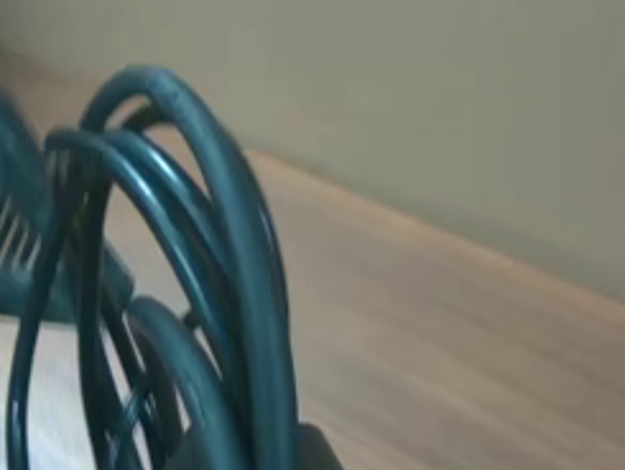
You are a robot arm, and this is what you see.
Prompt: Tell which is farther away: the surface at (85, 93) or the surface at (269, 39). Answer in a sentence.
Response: From the camera's viewpoint, the farther of the surface at (85, 93) and the surface at (269, 39) is the surface at (85, 93).

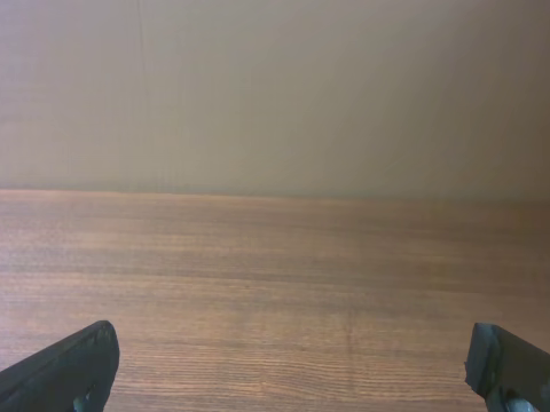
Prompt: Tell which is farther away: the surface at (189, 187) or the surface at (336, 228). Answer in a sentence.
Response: From the camera's viewpoint, the farther of the surface at (189, 187) and the surface at (336, 228) is the surface at (189, 187).

